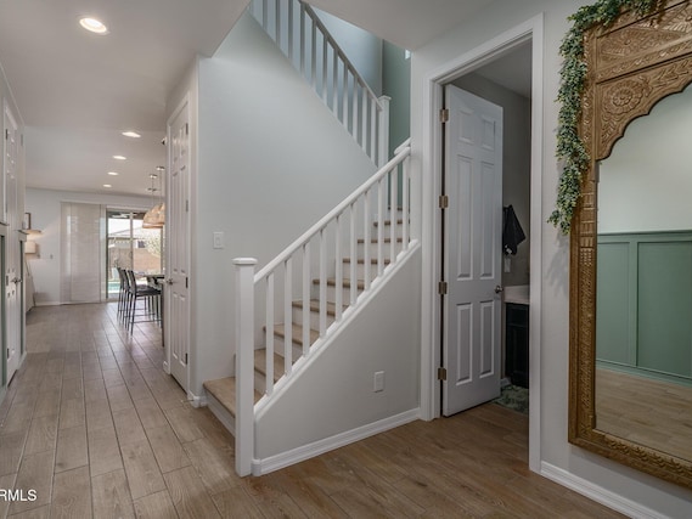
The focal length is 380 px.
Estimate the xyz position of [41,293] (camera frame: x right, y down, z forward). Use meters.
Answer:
(-6.80, 0.76, 8.32)

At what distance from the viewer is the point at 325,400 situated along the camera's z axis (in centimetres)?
226

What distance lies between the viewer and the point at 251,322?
78.9 inches

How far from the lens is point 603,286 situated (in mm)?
1808

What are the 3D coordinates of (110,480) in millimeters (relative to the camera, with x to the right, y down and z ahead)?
(-1232, 1154, 1950)

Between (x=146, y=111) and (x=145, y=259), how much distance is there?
21.3 ft

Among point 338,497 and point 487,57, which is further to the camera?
point 487,57

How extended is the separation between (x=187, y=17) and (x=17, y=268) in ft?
11.2

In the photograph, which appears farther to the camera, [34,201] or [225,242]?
[34,201]

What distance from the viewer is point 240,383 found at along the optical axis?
76.8 inches

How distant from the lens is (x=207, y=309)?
2.87 meters

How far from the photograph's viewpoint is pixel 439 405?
275 cm

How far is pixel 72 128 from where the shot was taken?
458 centimetres

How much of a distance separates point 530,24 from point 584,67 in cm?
44

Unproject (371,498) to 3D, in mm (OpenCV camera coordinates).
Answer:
(121, 1158, 1836)

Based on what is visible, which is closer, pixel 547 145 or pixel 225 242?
pixel 547 145

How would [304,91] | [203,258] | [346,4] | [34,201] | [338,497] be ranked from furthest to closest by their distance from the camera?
[34,201], [304,91], [203,258], [346,4], [338,497]

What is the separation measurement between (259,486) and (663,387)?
6.39ft

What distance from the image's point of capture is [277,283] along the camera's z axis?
3304 mm

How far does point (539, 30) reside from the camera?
2000 mm

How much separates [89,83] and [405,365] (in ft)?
11.9

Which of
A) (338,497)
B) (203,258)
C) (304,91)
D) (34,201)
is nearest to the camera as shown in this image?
(338,497)

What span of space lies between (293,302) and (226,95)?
174 cm
